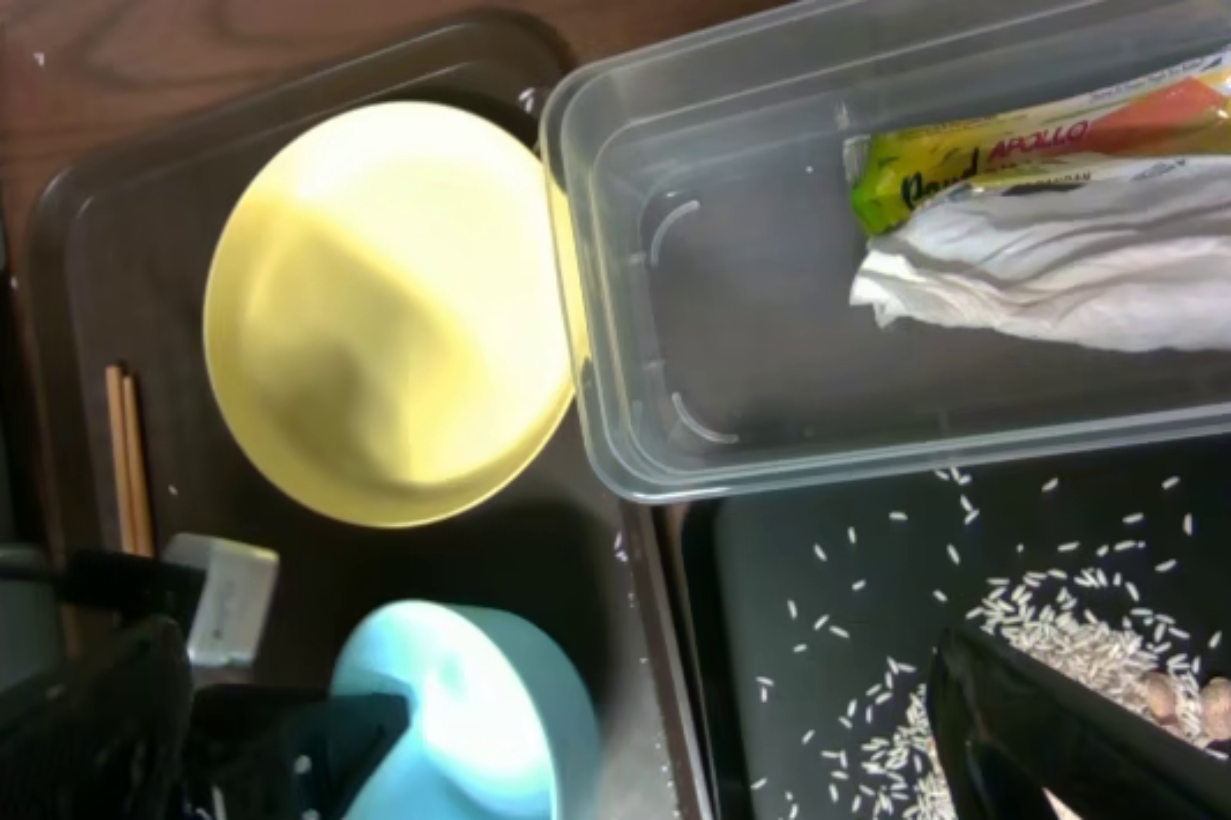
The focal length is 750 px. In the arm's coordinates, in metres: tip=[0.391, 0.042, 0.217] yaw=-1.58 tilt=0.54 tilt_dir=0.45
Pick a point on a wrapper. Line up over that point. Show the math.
Wrapper: at (1040, 128)
Going straight down, the gripper lands at: (692, 527)
Offset right in the image: about 0.124 m
Offset up in the image: about 0.144 m
Image right, in the arm's axes = (cos(yaw), sin(yaw)) = (cos(-1.58), sin(-1.58)) = (-0.009, -1.000)
Image up, in the arm's axes = (-sin(yaw), cos(yaw)) = (1.000, -0.009)
Move = offset right * image right + offset up * image up = 0.124 * (-0.009, -1.000) + 0.144 * (1.000, -0.009) = (0.143, -0.125) m
Target = tip + move = (0.391, 0.042) + (0.143, -0.125) = (0.534, -0.083) m
Length of the move = sqrt(0.143^2 + (-0.125)^2) = 0.190 m
Lined up to begin with (within 0.02 m)? 0.190 >= 0.02, so no
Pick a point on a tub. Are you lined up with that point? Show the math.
Tub: at (744, 396)
Going straight down, the gripper lands at: (692, 527)
Offset right in the image: about 0.022 m
Offset up in the image: about 0.054 m
Image right, in the arm's axes = (cos(yaw), sin(yaw)) = (cos(-1.58), sin(-1.58)) = (-0.009, -1.000)
Image up, in the arm's axes = (-sin(yaw), cos(yaw)) = (1.000, -0.009)
Move = offset right * image right + offset up * image up = 0.022 * (-0.009, -1.000) + 0.054 * (1.000, -0.009) = (0.054, -0.022) m
Target = tip + move = (0.391, 0.042) + (0.054, -0.022) = (0.445, 0.020) m
Length of the move = sqrt(0.054^2 + (-0.022)^2) = 0.058 m
Lined up (within 0.02 m)? 0.058 >= 0.02, so no
